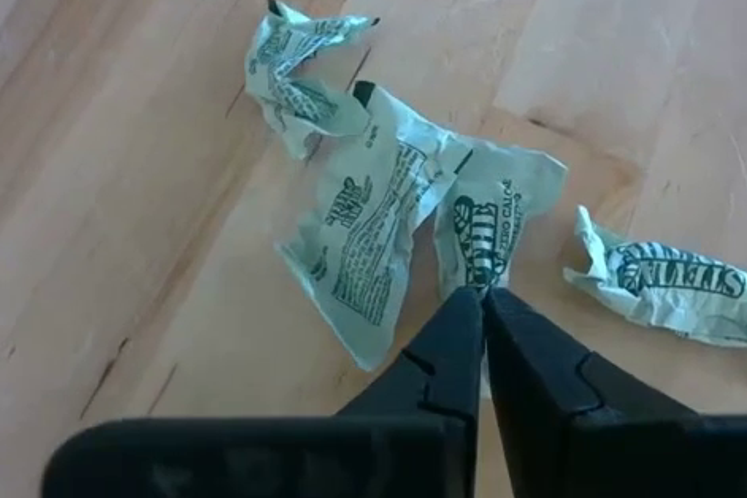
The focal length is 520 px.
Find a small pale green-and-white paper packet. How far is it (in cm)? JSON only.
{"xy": [678, 292], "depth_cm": 11.6}
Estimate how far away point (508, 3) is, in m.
0.140
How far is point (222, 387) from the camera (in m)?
0.111
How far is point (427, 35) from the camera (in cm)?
13.5
